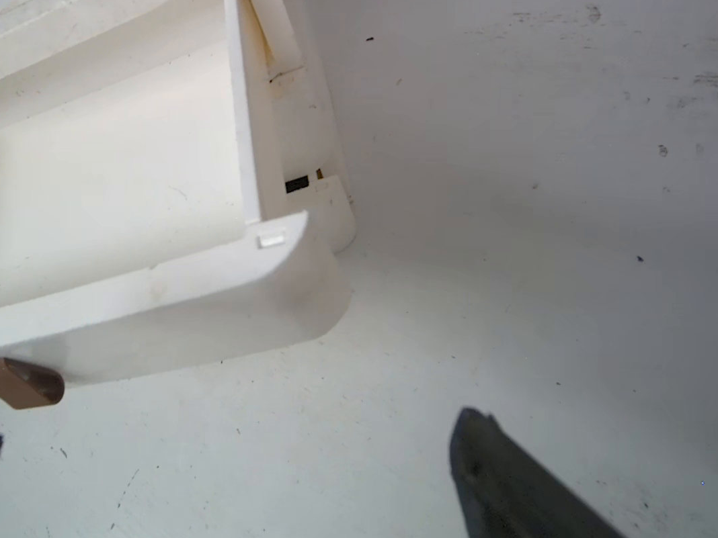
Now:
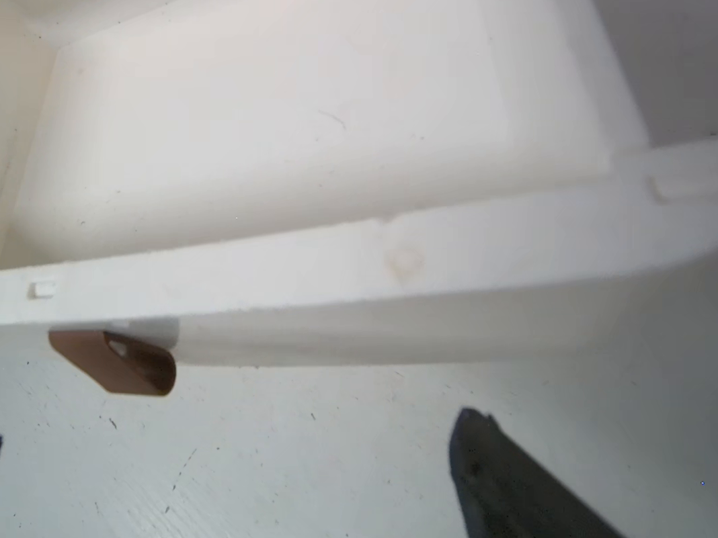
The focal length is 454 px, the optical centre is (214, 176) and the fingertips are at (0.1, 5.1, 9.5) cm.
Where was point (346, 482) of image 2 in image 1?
[264, 485]
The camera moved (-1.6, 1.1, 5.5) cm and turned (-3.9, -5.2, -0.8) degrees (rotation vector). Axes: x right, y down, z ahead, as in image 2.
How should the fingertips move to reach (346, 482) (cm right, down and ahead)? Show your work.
In image 1: (264, 485)
Lens distortion: small
Without the rotation = (264, 485) rotated by (3.9, 5.2, 0.8) degrees = (299, 446)
Shift in x = 299 - 346 = -47 px
Pixels from centre = 299 - 214 = 85 px
Depth = (focal length * move right - pixels from centre * move ahead) / shift = (454 * (-1.6) - 85 * 5.5) / (-47) = (-726.4 - 467.5) / (-47) = -1193.9 / (-47) = 25.4 cm
Right of the camera ≈ 7.4 cm
Down from the camera ≈ 16.1 cm
Offset = (right, down, depth) - fingertips = (7.4, 16.1, 25.4) - (0.1, 5.1, 9.5) = (7.3, 11.0, 15.9) cm
Between the fingers? no
